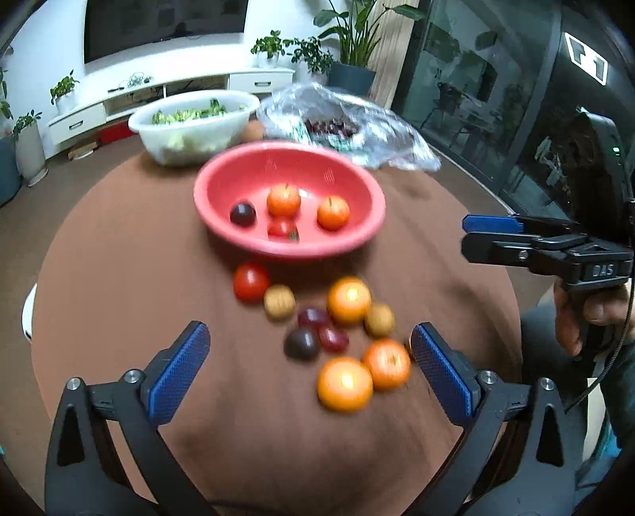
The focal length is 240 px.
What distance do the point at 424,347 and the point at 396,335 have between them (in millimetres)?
119

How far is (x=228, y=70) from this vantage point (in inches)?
56.14

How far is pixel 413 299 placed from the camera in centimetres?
23.5

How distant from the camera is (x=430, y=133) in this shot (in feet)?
7.140

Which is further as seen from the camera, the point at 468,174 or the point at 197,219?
the point at 468,174

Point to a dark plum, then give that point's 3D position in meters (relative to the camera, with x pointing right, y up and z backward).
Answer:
(242, 214), at (-0.071, 0.043, -0.252)

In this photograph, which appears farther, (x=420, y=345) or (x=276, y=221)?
(x=276, y=221)

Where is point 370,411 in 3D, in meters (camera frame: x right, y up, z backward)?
(0.046, -0.120, -0.156)

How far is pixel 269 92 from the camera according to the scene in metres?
1.616

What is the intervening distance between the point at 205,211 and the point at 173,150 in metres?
0.193

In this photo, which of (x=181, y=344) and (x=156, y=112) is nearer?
(x=181, y=344)

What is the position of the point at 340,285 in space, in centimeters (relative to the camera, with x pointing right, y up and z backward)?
(2.5, -2.5, -19.8)

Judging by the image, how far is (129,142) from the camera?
4.357ft

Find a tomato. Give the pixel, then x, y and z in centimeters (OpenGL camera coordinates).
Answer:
(282, 229), at (-2.6, 2.4, -23.2)

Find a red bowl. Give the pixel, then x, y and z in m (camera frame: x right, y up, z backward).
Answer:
(242, 178), at (-0.083, 0.093, -0.283)

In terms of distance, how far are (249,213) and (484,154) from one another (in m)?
2.350

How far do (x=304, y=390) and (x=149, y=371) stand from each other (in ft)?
0.411

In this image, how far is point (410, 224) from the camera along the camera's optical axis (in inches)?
12.53

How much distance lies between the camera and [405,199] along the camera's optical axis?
0.363 metres

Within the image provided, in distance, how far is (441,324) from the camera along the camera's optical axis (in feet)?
0.712
